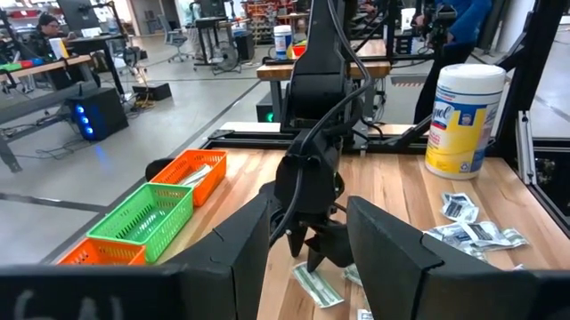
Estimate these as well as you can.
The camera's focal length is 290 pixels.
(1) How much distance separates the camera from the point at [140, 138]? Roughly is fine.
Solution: 316cm
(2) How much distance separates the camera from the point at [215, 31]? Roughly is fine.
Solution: 551cm
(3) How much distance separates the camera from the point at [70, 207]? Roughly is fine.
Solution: 212cm
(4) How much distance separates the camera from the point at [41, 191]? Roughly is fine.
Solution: 237cm
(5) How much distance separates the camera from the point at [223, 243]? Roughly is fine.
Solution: 7cm
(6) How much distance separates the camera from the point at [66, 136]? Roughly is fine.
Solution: 334cm
